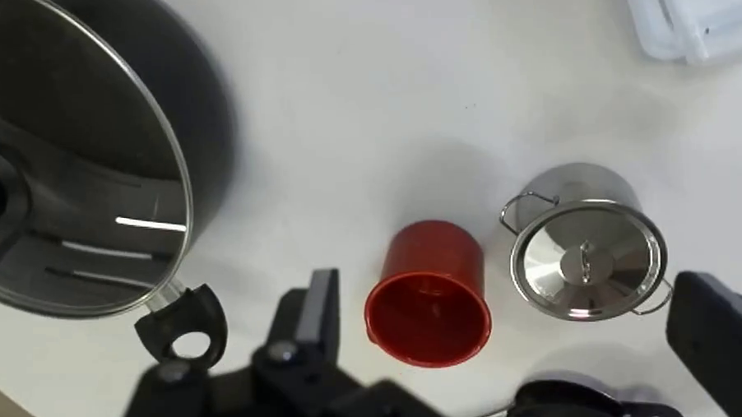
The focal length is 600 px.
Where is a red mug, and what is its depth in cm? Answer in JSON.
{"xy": [426, 311], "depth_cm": 50.6}
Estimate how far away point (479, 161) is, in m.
0.456
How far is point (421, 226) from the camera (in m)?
0.485
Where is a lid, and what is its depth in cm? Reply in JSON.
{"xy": [591, 247], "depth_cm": 40.3}
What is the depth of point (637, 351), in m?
0.528
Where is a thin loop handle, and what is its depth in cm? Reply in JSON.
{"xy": [532, 194], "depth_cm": 43.7}
